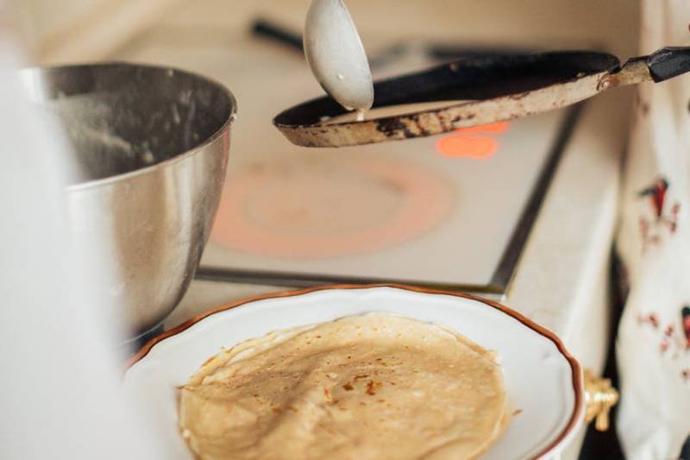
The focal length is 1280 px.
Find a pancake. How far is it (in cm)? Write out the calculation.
Location: (348, 393)
Edges: (179, 401), (503, 386)
Apparent size = √((503 - 179)² + (401 - 386)²) = 324 px
True size ≈ 21.3 cm
Distance = focal length · true size / apparent size = 1280 · 21.3 / 324 = 84.1 cm
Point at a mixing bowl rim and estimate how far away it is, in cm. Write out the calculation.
Location: (172, 159)
Edges: (20, 71), (230, 122)
Apparent size = √((230 - 20)² + (122 - 71)²) = 216 px
True size ≈ 14.8 cm
Distance = focal length · true size / apparent size = 1280 · 14.8 / 216 = 87.7 cm
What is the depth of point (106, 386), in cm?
64.3
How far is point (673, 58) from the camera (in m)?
0.888
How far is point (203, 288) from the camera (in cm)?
110.9
